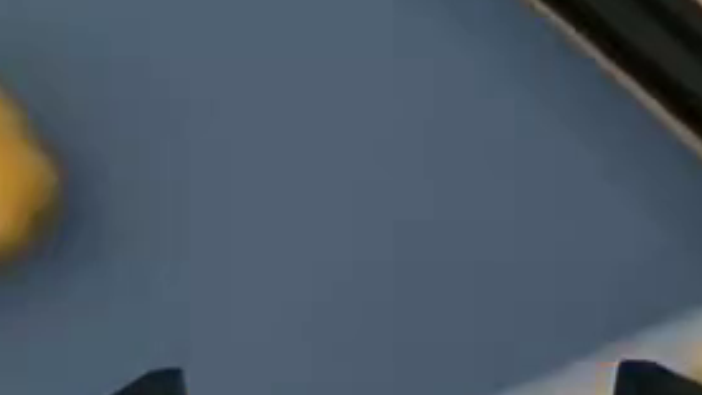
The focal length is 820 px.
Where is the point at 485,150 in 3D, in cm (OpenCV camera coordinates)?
(3.9, -1.3, 24.8)

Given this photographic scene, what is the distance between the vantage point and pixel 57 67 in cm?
27.6

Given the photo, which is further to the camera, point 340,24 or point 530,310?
point 340,24

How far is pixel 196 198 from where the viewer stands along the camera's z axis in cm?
25.8

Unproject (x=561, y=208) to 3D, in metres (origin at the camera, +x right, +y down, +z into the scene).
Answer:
(0.060, 0.004, 0.240)

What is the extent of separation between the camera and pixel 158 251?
255mm

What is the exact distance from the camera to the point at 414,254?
9.57 inches

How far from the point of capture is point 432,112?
25.3 centimetres

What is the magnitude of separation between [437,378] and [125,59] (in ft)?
0.472

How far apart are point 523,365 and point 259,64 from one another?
0.123 meters

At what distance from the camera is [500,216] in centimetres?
24.2

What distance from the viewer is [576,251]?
0.237 m

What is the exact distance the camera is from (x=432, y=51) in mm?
258

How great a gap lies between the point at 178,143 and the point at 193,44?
0.109ft

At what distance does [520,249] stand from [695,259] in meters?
0.047

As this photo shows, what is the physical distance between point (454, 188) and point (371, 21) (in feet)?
0.197

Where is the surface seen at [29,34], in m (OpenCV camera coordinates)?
(-0.110, -0.055, 0.281)

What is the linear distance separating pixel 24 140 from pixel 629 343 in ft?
0.592

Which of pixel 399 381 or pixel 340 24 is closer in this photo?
pixel 399 381

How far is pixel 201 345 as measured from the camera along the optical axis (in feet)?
0.807
